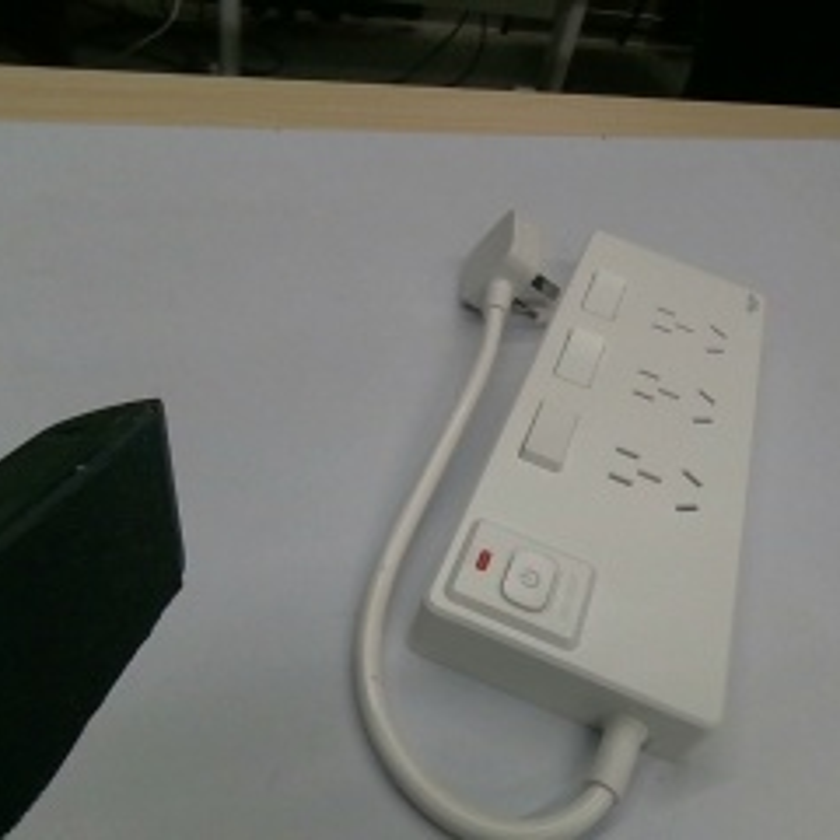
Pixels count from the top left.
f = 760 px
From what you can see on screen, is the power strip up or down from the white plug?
Down
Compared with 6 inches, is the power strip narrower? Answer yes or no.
Yes
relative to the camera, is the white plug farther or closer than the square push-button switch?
Farther
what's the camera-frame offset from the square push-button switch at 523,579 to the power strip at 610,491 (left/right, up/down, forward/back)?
Right by 1.2 inches, up by 0.8 inches, forward by 1.3 inches
